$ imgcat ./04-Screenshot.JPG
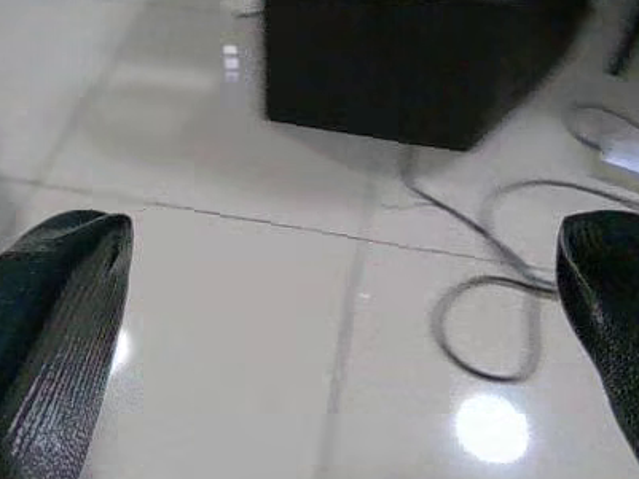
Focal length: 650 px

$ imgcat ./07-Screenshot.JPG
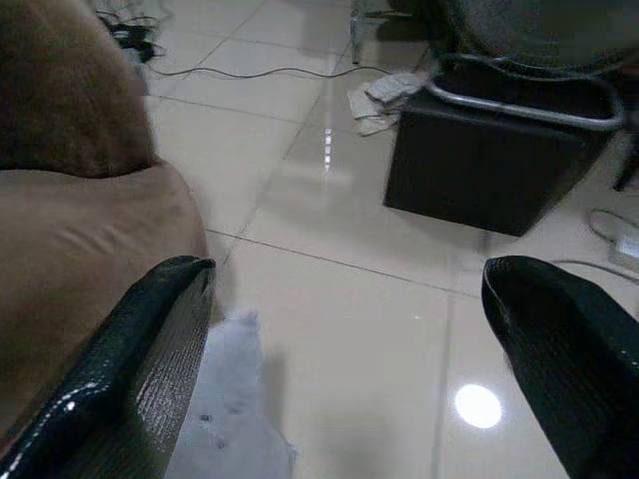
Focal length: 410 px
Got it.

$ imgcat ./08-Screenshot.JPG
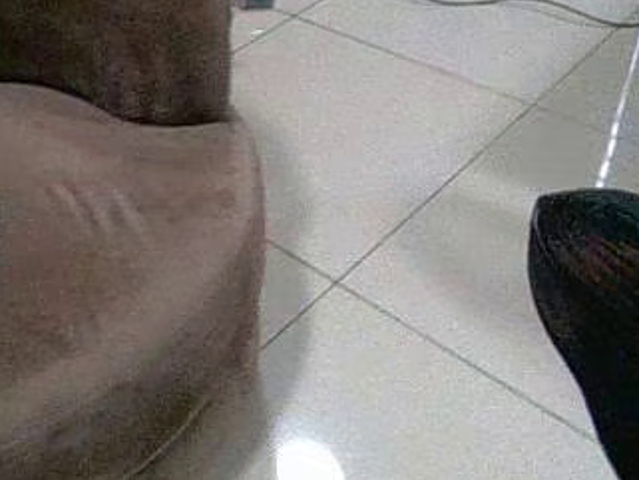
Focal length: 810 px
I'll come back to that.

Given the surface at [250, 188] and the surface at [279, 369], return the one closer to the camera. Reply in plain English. Between the surface at [250, 188] and the surface at [279, 369], the one closer to the camera is the surface at [250, 188].
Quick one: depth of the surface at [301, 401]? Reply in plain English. The distance from the camera to the surface at [301, 401] is 96.6 cm.
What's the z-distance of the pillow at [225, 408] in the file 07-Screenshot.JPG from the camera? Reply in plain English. The depth of the pillow at [225, 408] in the file 07-Screenshot.JPG is 44.8 cm.
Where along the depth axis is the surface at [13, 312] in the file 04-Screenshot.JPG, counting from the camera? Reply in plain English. The distance from the camera to the surface at [13, 312] in the file 04-Screenshot.JPG is 6.6 cm.
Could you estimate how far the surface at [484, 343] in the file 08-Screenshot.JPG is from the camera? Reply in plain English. From the lens, the surface at [484, 343] in the file 08-Screenshot.JPG is about 101.9 cm away.
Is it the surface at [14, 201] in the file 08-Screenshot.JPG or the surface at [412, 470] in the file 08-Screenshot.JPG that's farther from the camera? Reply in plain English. Ranking the surface at [14, 201] in the file 08-Screenshot.JPG and the surface at [412, 470] in the file 08-Screenshot.JPG by depth, the farther comes out as the surface at [412, 470] in the file 08-Screenshot.JPG.
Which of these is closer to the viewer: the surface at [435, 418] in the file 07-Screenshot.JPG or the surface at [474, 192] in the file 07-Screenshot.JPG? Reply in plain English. Of the surface at [435, 418] in the file 07-Screenshot.JPG and the surface at [474, 192] in the file 07-Screenshot.JPG, the one in front from the camera's view is the surface at [435, 418] in the file 07-Screenshot.JPG.
